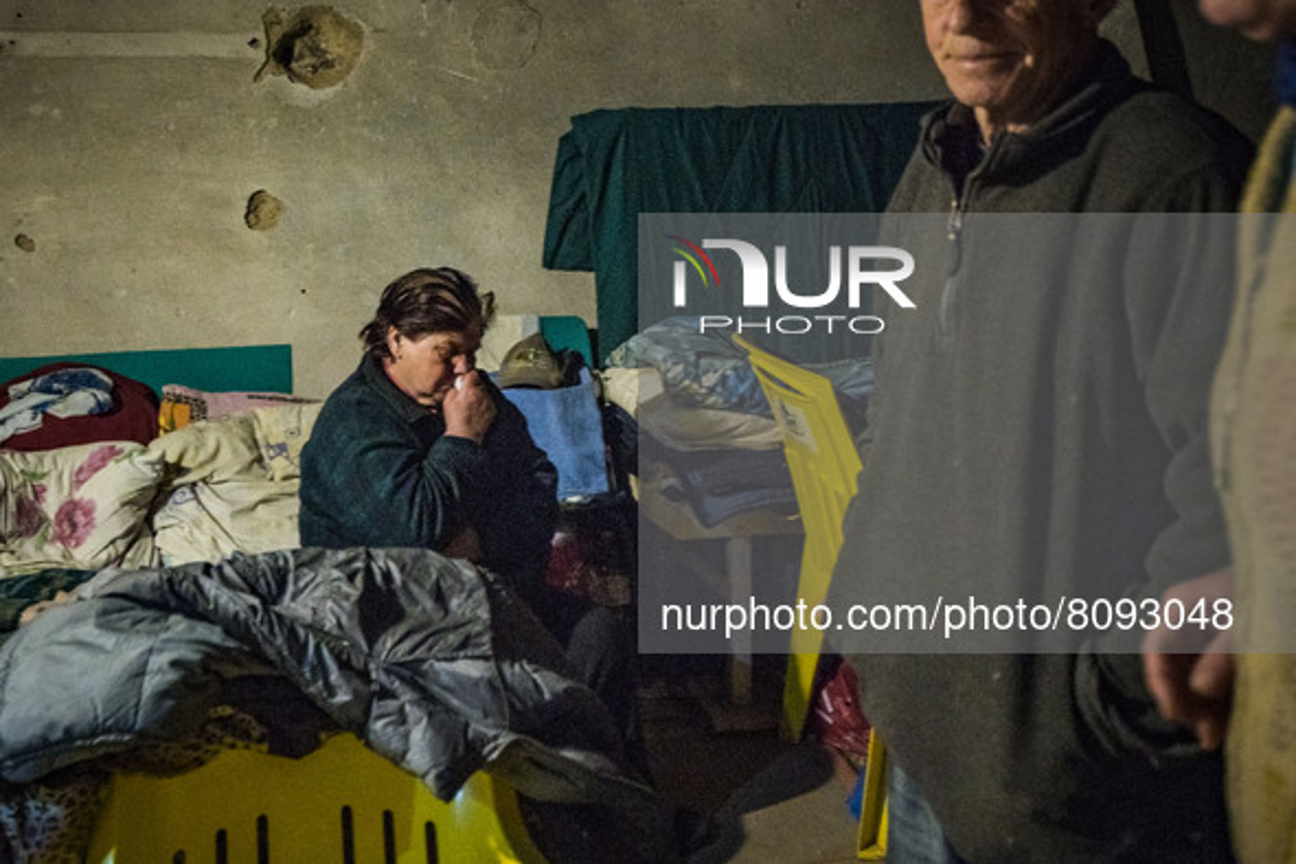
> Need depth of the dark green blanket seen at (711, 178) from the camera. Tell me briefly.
386 centimeters or so.
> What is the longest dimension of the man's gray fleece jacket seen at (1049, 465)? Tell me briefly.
80 centimeters end to end.
